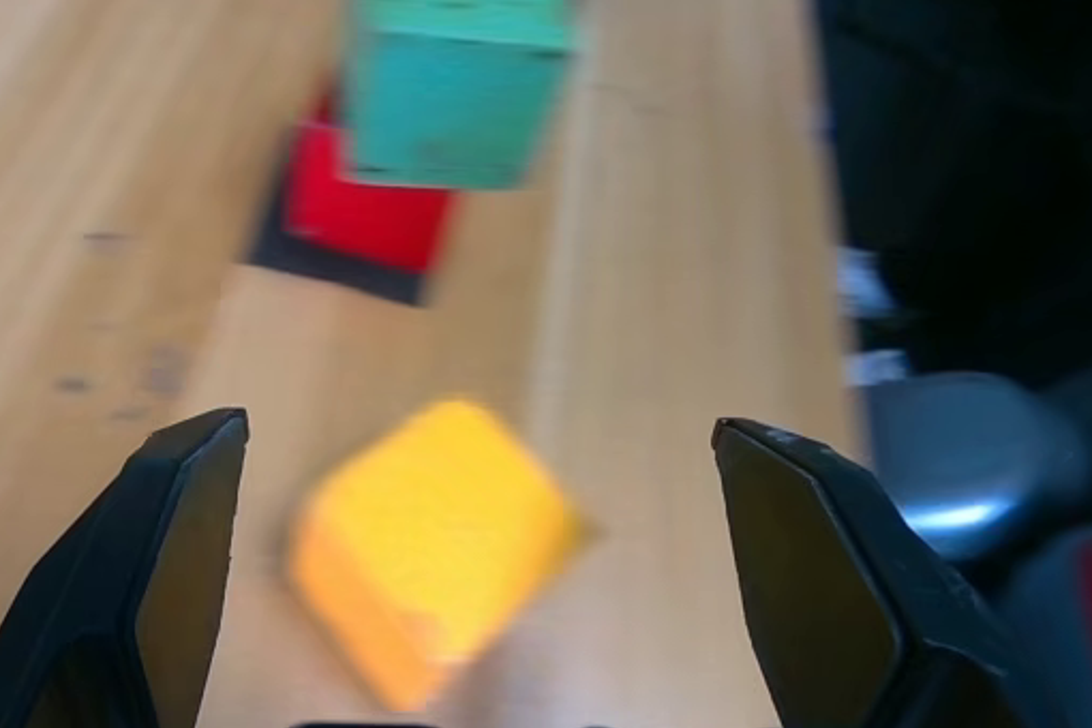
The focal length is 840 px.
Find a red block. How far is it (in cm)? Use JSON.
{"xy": [390, 225], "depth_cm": 21.3}
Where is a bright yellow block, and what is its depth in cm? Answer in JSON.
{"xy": [422, 542], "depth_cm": 14.1}
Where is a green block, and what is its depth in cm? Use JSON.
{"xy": [461, 26], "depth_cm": 15.2}
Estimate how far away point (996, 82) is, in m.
1.530
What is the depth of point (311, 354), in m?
0.203
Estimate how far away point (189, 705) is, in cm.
9.3
